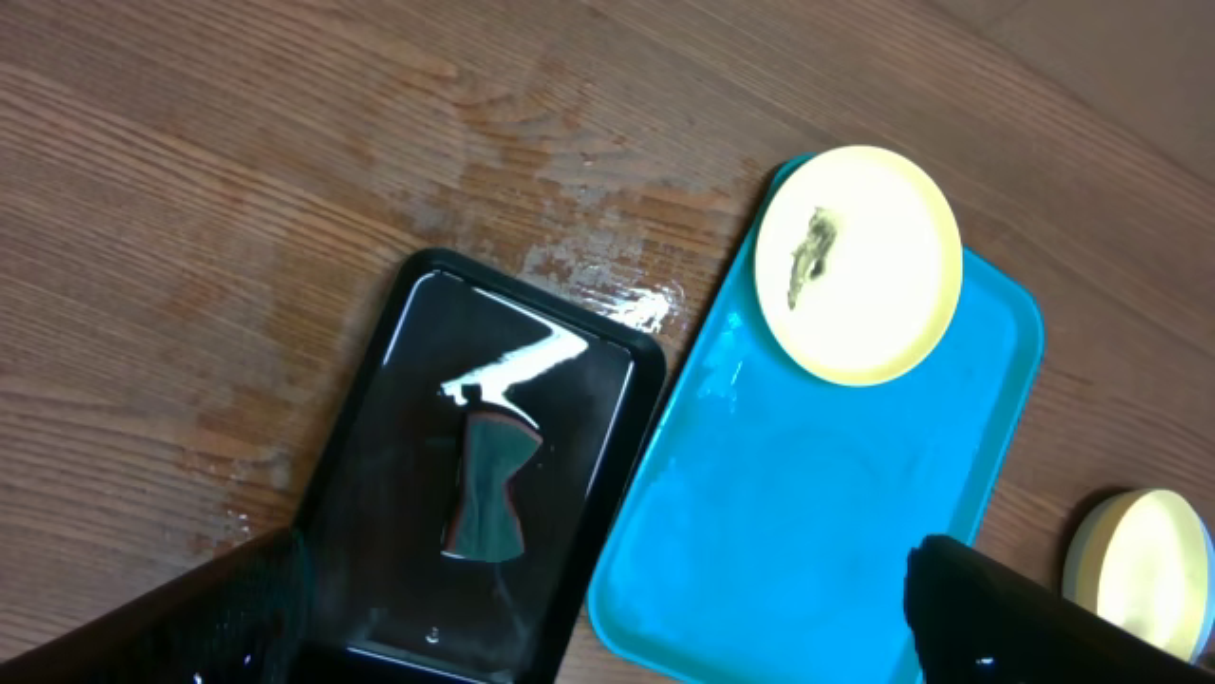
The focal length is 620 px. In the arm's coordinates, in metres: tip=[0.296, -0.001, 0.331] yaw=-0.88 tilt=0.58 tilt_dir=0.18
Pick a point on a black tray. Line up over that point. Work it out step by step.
Black tray: at (579, 428)
Going straight down, the gripper lands at: (455, 414)
Error right in the image ≈ 0.087 m
Error up in the image ≈ -0.011 m
Image right, in the arm's axes = (cos(yaw), sin(yaw)) = (cos(-0.88), sin(-0.88)) = (0.637, -0.771)
Image up, in the arm's axes = (-sin(yaw), cos(yaw)) = (0.771, 0.637)
Move = error right × image right + error up × image up = 0.087 × (0.637, -0.771) + (-0.011) × (0.771, 0.637) = (0.047, -0.074) m
Goal = tip + move = (0.296, -0.001) + (0.047, -0.074) = (0.343, -0.075) m
Distance to move = √(0.047² + (-0.074)²) = 0.088 m
Lined up before the move (within 0.02 m)? 0.088 ≥ 0.02, so no
